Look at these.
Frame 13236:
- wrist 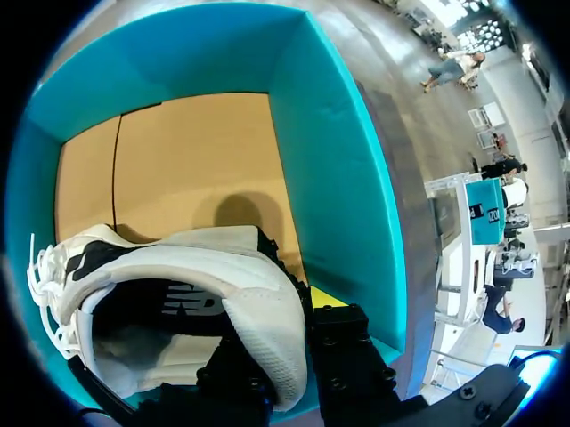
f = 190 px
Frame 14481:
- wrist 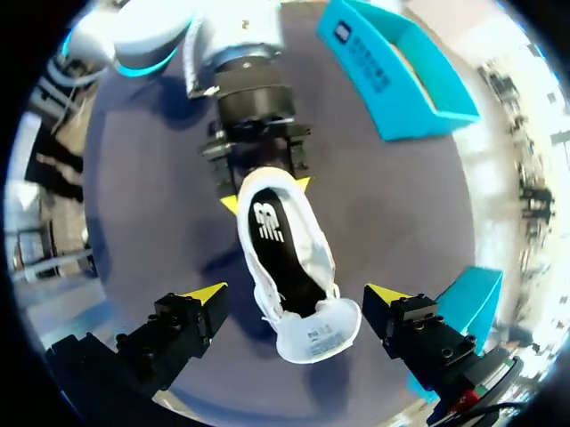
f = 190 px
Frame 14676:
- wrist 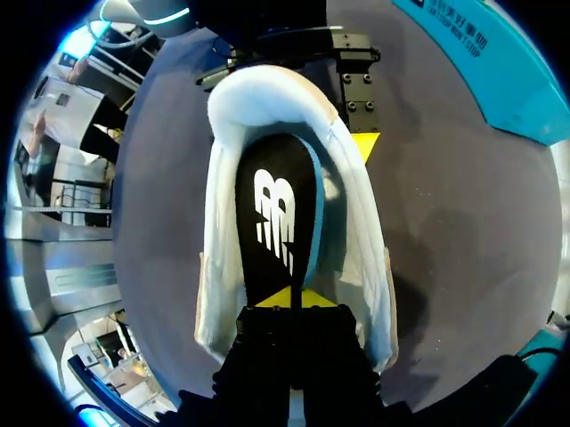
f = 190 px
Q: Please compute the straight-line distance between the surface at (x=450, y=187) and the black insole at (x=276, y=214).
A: approx. 16.5 centimeters
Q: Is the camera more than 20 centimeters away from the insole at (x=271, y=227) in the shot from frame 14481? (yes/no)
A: yes
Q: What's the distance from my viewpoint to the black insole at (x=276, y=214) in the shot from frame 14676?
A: approx. 10.4 centimeters
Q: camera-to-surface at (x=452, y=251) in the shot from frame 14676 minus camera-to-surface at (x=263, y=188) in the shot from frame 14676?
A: approx. 3.0 centimeters
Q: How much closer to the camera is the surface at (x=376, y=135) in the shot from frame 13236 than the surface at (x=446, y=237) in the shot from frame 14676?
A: 4.3 centimeters
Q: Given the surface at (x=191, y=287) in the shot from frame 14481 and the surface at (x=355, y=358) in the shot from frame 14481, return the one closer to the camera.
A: the surface at (x=191, y=287) in the shot from frame 14481
